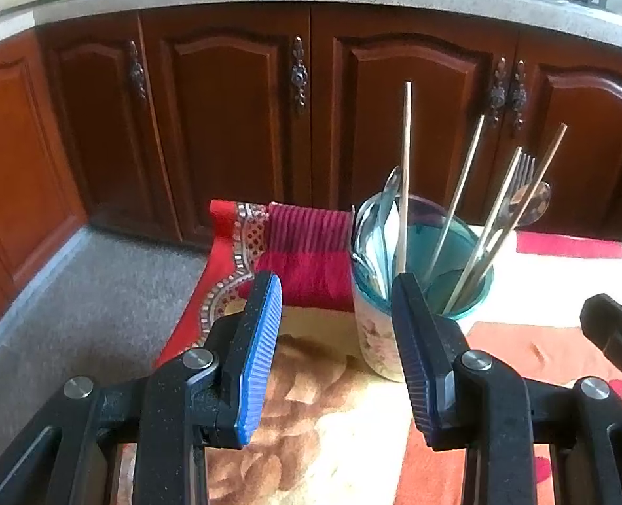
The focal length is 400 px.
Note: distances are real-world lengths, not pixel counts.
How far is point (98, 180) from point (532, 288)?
1163 mm

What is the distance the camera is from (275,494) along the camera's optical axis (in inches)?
11.29

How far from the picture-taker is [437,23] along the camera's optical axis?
61.6cm

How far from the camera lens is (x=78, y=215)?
1201mm

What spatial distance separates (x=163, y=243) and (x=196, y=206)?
0.963 ft

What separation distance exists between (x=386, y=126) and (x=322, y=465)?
2.181 feet

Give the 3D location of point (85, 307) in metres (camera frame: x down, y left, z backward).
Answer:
(0.187, 0.670, -1.069)

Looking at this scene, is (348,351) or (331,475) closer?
(331,475)

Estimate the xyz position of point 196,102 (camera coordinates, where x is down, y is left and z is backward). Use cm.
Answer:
(-33.4, 26.5, -85.0)

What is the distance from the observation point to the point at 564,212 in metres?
0.807

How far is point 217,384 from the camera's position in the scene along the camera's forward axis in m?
0.086

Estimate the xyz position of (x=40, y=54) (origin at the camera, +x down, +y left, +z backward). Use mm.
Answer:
(-510, 769, -839)

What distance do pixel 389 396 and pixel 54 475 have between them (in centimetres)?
33.5

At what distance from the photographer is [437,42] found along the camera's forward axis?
25.35 inches

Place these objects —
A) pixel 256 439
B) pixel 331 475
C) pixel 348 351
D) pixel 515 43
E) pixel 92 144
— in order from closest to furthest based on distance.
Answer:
pixel 331 475 → pixel 256 439 → pixel 348 351 → pixel 515 43 → pixel 92 144

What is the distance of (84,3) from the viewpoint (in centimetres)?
71.9

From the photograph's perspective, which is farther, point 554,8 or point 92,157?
point 92,157

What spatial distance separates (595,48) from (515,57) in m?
0.173

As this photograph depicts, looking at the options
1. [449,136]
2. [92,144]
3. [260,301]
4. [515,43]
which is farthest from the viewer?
[92,144]

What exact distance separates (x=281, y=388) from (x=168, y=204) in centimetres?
84.5

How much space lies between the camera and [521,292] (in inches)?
16.30

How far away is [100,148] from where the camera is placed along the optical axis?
1.010 meters

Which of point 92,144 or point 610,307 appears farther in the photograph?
point 92,144
